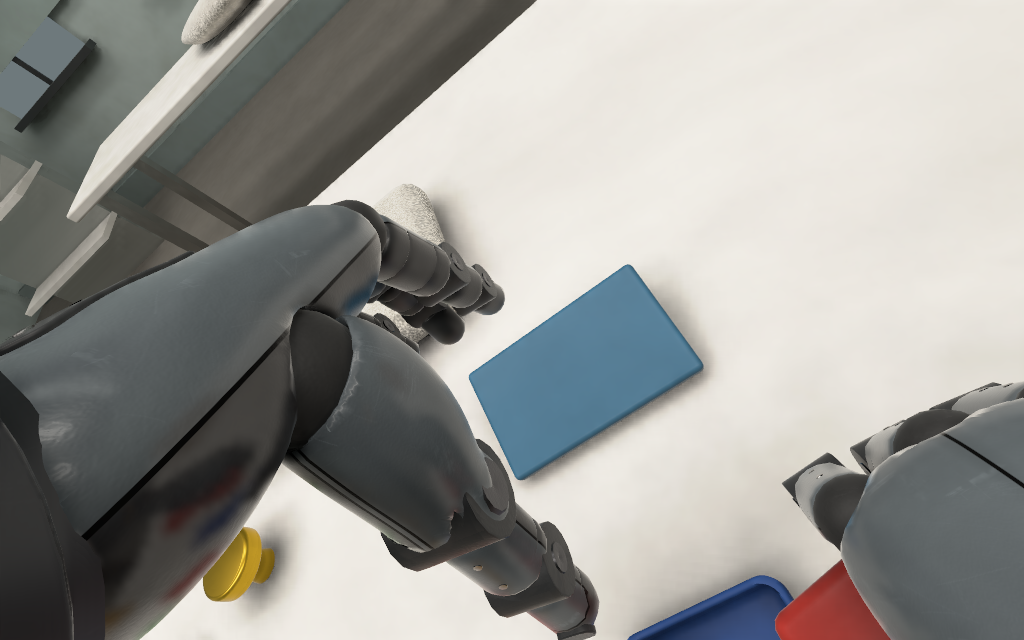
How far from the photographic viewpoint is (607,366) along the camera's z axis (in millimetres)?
337

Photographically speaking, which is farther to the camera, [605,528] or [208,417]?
[605,528]

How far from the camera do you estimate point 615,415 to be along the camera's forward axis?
0.33 metres

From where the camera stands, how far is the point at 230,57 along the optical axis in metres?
1.97

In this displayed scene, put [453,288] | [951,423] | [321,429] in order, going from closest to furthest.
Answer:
[321,429] → [951,423] → [453,288]

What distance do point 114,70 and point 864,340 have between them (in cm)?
567.3

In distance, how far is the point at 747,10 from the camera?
1.459 feet

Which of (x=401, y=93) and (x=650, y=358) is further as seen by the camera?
(x=401, y=93)

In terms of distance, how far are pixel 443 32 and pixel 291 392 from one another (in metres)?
3.32

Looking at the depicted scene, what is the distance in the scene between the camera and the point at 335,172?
9.320 ft

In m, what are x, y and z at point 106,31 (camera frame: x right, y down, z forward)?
(-3.261, -2.320, 3.974)

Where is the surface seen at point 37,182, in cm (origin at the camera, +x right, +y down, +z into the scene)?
(-333.2, -96.6, 347.0)

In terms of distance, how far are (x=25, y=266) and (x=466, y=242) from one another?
502.3cm

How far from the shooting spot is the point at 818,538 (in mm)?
252

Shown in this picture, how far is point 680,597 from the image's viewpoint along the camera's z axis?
0.27 metres

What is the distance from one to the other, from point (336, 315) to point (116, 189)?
6163 millimetres

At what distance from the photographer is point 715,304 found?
0.34 m

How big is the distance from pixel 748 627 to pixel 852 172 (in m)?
0.28

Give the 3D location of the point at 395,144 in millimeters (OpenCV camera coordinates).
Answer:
(-165, -248, 699)

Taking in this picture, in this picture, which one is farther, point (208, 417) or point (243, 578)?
point (243, 578)

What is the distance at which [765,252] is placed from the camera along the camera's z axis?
13.16 inches

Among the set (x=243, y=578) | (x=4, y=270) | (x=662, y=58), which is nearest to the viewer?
(x=243, y=578)

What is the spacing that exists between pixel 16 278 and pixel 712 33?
17.517 ft
